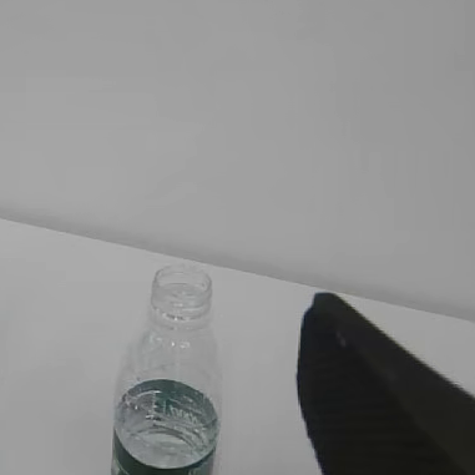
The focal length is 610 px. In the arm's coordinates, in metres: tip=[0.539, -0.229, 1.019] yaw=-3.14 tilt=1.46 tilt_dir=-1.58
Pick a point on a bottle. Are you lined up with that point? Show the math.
Bottle: pixel (168, 423)
Where the gripper would land if lowered vertically: below the image
Offset right in the image ≈ 0.028 m
Offset up in the image ≈ 0.117 m
Image right, in the arm's axes = (cos(yaw), sin(yaw)) = (cos(-3.14), sin(-3.14)) = (-1.000, -0.002)
Image up, in the arm's axes = (-sin(yaw), cos(yaw)) = (0.002, -1.000)
Move = offset right * image right + offset up * image up = 0.028 * (-1.000, -0.002) + 0.117 * (0.002, -1.000) = (-0.028, -0.117) m
Goal = tip + move = (0.539, -0.229) + (-0.028, -0.117) = (0.511, -0.346) m
Length of the move = sqrt((-0.028)^2 + (-0.117)^2) = 0.120 m
Lined up (within 0.02 m)? 0.120 >= 0.02, so no
